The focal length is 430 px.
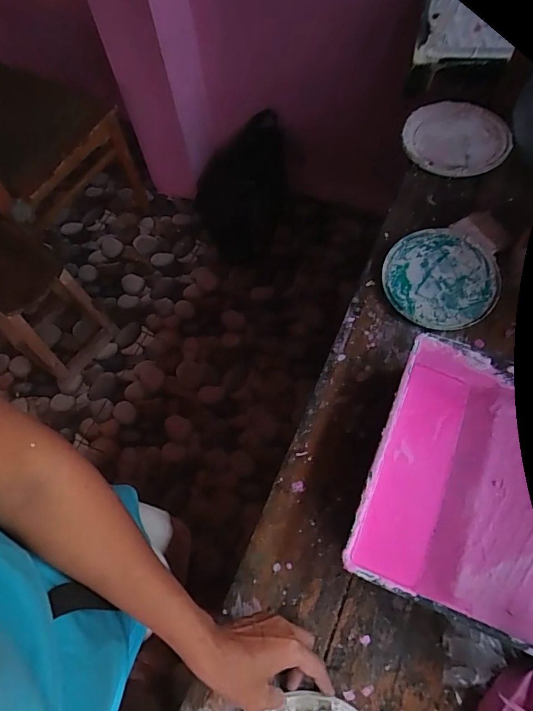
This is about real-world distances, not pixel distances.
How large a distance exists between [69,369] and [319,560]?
3.817 ft

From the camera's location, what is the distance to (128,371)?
1.401 m

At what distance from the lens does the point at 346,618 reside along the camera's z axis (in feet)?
1.506

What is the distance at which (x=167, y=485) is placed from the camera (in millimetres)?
1235

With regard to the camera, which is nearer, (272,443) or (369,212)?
(272,443)

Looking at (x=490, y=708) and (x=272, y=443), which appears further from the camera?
(x=272, y=443)

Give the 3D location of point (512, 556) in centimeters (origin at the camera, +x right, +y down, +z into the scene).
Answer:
(24.9, 20.4, 43.6)

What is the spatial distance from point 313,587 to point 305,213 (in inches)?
55.34

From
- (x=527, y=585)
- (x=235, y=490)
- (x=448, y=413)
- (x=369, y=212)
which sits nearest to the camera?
(x=527, y=585)

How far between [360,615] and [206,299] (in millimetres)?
1170

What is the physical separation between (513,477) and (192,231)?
55.70 inches

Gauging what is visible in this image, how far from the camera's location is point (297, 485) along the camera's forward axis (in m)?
0.519

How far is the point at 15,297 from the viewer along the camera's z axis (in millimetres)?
1081

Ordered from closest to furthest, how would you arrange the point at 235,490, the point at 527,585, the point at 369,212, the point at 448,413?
the point at 527,585, the point at 448,413, the point at 235,490, the point at 369,212

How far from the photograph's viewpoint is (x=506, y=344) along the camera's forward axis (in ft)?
1.914

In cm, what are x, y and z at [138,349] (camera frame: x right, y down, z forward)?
(-42.4, -2.1, 143.0)

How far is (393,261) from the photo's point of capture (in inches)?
24.95

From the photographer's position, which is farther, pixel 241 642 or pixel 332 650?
pixel 332 650

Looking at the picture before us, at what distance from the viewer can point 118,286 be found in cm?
155.8

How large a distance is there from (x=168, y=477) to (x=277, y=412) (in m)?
0.370

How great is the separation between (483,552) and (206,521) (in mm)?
878

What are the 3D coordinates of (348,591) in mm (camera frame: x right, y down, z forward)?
(90, 258, 472)

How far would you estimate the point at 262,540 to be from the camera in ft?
1.627
